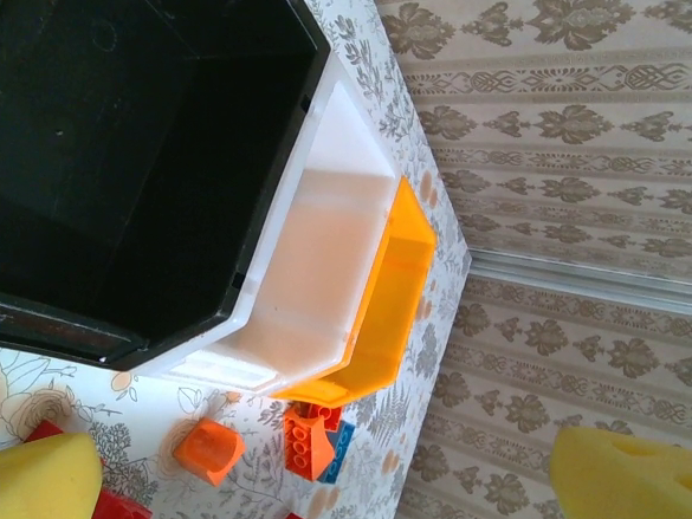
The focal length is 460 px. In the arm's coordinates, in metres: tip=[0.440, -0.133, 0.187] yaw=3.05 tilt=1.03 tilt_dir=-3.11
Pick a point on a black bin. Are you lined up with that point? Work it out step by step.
Black bin: pixel (111, 175)
Spot straight below the gripper: (8, 323)
Offset right in the image: about 0.076 m
Offset up in the image: about 0.039 m
Image right, in the arm's axes = (cos(yaw), sin(yaw)) = (cos(3.05), sin(3.05)) = (-0.996, 0.091)
Image up, in the arm's axes = (-sin(yaw), cos(yaw)) = (-0.091, -0.996)
Move = offset right * image right + offset up * image up = 0.076 * (-0.996, 0.091) + 0.039 * (-0.091, -0.996) = (-0.079, -0.032) m
New position = tip + move = (0.440, -0.133) + (-0.079, -0.032) = (0.361, -0.165) m
Length of the move = sqrt((-0.079)^2 + (-0.032)^2) = 0.085 m
Lined up (within 0.02 m)? 0.085 >= 0.02, so no
